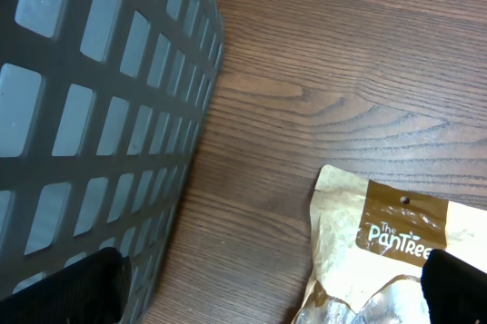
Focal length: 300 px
Query: Would you say the grey basket at x=83, y=115 is left or right of the gripper?
Result: Left
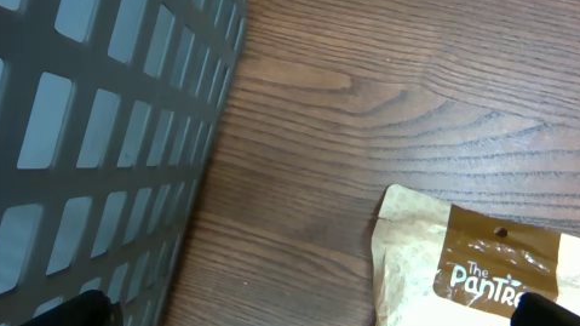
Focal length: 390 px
Query: Would you say the grey basket at x=47, y=114 is left or right of the gripper?
Result: Left
